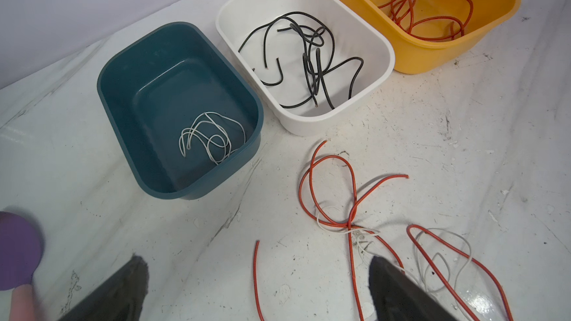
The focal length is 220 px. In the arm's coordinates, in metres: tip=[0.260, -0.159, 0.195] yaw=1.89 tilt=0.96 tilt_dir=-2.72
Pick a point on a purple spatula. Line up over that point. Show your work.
Purple spatula: at (13, 250)
Going straight down, the gripper lands at: (281, 270)
Error right in the image ≈ -0.352 m
Error up in the image ≈ 0.025 m
Image right, in the arm's axes = (cos(yaw), sin(yaw)) = (cos(1.89), sin(1.89)) = (-0.314, 0.949)
Image up, in the arm's axes = (-sin(yaw), cos(yaw)) = (-0.949, -0.314)
Move = error right * image right + error up * image up = -0.352 * (-0.314, 0.949) + 0.025 * (-0.949, -0.314) = (0.087, -0.342) m
New position = tip + move = (0.260, -0.159) + (0.087, -0.342) = (0.347, -0.501) m
Length of the move = sqrt(0.087^2 + (-0.342)^2) = 0.353 m
Lined up already (within 0.02 m)? 0.353 >= 0.02, so no
